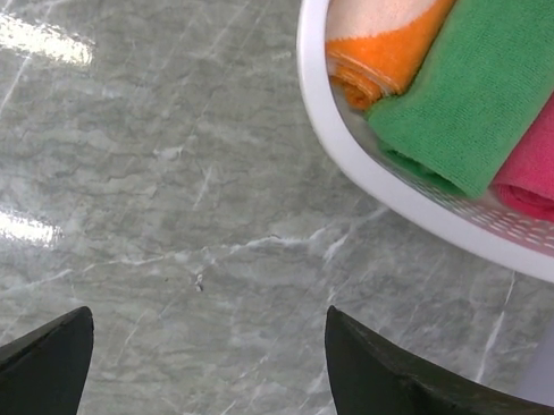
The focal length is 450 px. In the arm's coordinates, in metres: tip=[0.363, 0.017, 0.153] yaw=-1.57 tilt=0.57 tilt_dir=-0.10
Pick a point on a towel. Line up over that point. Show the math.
Towel: at (502, 51)
Going straight down, the gripper lands at: (201, 225)
Offset right in the image: about 0.138 m
Offset up in the image: about 0.094 m
Image right, in the arm's axes = (cos(yaw), sin(yaw)) = (cos(-1.57), sin(-1.57)) = (0.001, -1.000)
Image up, in the arm's axes = (-sin(yaw), cos(yaw)) = (1.000, 0.001)
Move = offset right * image right + offset up * image up = 0.138 * (0.001, -1.000) + 0.094 * (1.000, 0.001) = (0.094, -0.138) m
Target = tip + move = (0.363, 0.017) + (0.094, -0.138) = (0.457, -0.121) m
Length of the move = sqrt(0.094^2 + (-0.138)^2) = 0.167 m
Lined up to begin with (within 0.02 m)? 0.167 >= 0.02, so no
